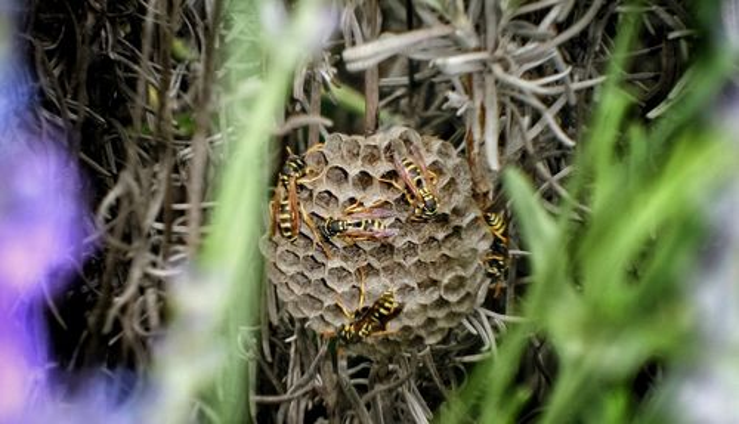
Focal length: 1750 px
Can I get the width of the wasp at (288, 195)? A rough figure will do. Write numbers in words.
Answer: four millimetres
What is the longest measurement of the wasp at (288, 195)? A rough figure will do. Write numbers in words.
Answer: sixteen millimetres
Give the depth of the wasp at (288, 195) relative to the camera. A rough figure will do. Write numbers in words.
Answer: three hundred twenty-nine millimetres
